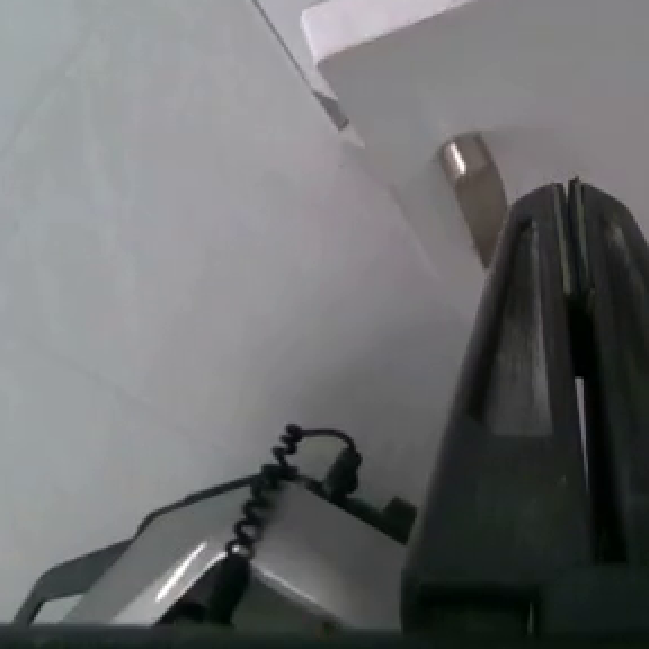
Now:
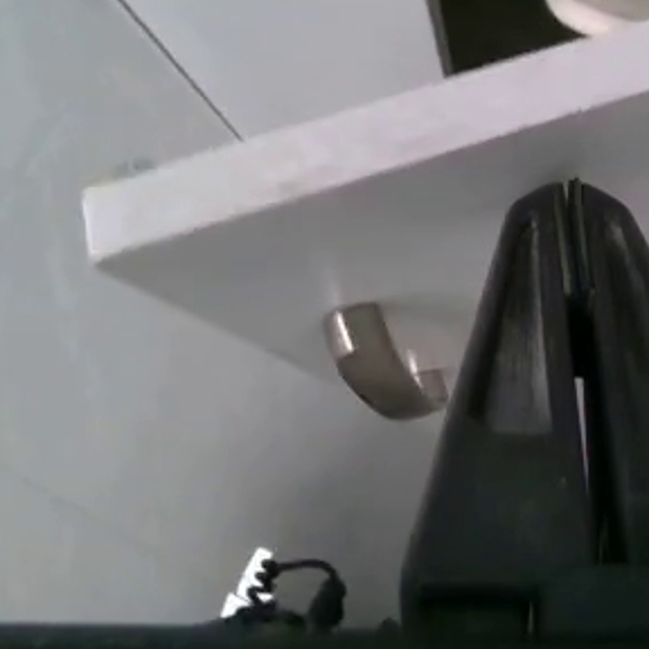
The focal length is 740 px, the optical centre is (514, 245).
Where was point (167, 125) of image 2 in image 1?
[203, 33]
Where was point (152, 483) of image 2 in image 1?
[183, 368]
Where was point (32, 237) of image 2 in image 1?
[73, 135]
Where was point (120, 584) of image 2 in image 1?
[152, 460]
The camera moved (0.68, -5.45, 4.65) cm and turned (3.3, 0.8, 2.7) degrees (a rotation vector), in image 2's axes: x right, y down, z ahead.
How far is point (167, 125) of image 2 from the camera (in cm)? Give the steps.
In image 1: (203, 33)
Lens distortion: small
With the camera's turn undone = (203, 33) rotated by (-3.3, -0.8, -2.7) degrees = (187, 92)
Disparity in y = 92 - 125 = -33 px
Pixels from centre = 92 - 245 = -153 px
Depth = (focal length * move down - pixels from centre * move ahead) / disparity = (740 * (-5.45) - (-153) * 4.65) / (-33) = (-4033 - (-711.45)) / (-33) = -3321.55 / (-33) = 100.7 cm
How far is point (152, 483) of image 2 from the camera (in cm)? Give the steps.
In image 1: (183, 368)
Lens distortion: small
With the camera's turn undone = (183, 368) rotated by (-3.3, -0.8, -2.7) degrees = (174, 429)
Disparity in y = 429 - 483 = -54 px
Pixels from centre = 429 - 245 = 184 px
Depth = (focal length * move down - pixels from centre * move ahead) / disparity = (740 * (-5.45) - 184 * 4.65) / (-54) = (-4033 - 855.6) / (-54) = -4888.6 / (-54) = 90.5 cm
